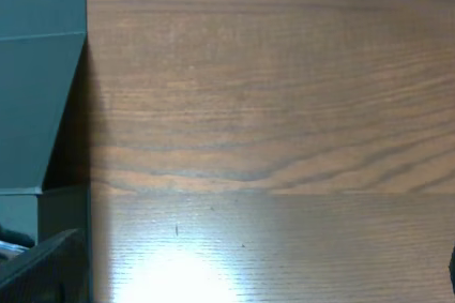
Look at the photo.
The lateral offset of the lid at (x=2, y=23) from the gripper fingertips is 28.4 centimeters left.
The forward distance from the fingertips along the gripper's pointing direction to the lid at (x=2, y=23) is 33.3 centimeters.
